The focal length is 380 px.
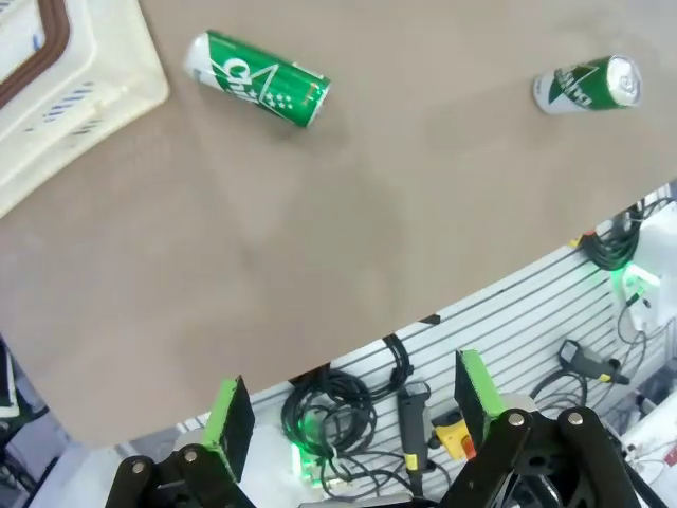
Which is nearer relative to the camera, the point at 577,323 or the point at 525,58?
the point at 525,58

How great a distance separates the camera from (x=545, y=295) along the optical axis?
1.850 feet

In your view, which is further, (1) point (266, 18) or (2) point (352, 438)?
(2) point (352, 438)

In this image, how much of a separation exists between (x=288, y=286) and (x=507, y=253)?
0.872ft

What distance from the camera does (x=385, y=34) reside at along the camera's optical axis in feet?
1.170

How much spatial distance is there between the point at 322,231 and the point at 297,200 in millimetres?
40

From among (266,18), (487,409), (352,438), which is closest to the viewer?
(487,409)

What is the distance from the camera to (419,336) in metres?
0.548

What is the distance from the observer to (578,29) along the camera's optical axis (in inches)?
15.55

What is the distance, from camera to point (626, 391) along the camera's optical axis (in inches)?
24.29

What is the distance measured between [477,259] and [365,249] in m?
0.140

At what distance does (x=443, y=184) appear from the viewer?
0.404 m

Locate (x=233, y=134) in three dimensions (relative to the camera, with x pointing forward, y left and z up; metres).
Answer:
(0.352, 0.097, 0.124)

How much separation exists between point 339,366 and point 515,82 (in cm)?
45.5

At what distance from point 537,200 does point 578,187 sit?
0.079m

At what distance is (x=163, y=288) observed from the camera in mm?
371

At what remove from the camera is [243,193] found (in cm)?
36.7

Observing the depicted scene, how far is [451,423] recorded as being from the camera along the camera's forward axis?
1.864ft

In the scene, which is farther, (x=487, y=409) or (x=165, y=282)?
(x=165, y=282)

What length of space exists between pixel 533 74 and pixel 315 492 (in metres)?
0.666

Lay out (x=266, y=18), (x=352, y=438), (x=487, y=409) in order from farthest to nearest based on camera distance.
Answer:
(x=352, y=438) → (x=266, y=18) → (x=487, y=409)

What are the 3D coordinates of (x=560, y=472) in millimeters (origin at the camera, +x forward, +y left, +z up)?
(86, -66, -61)

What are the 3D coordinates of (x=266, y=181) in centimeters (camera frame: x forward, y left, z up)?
(36.8, 6.6, 7.9)
